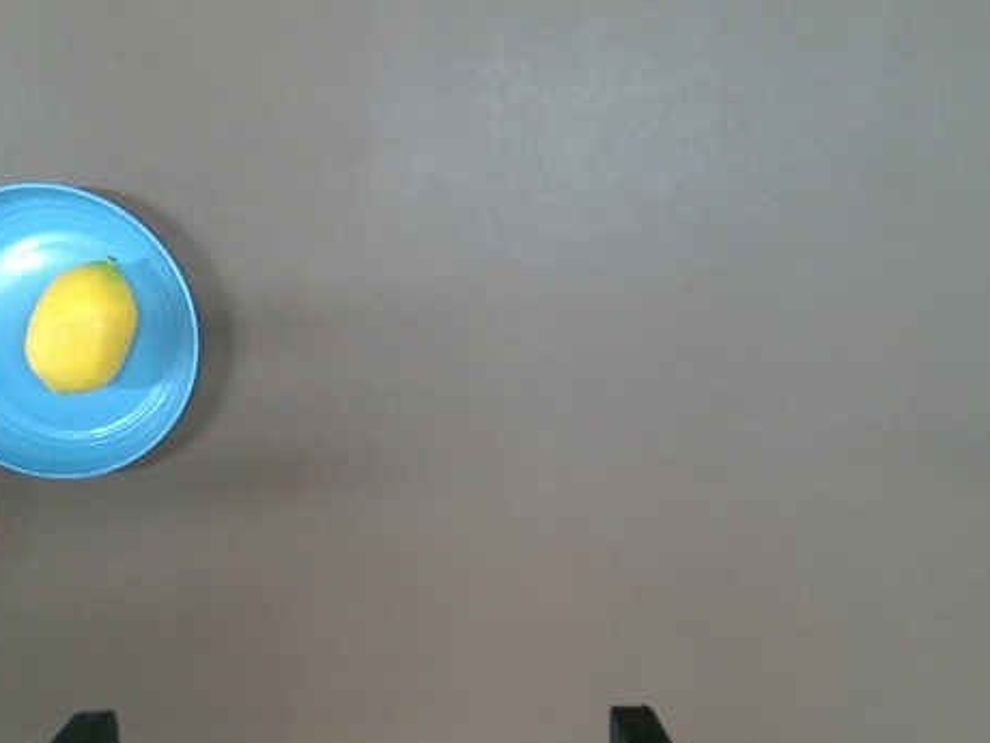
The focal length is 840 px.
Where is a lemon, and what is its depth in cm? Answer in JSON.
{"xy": [85, 317], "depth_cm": 51.3}
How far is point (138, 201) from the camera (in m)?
0.562
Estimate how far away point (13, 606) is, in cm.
63.3
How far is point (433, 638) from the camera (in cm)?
63.6
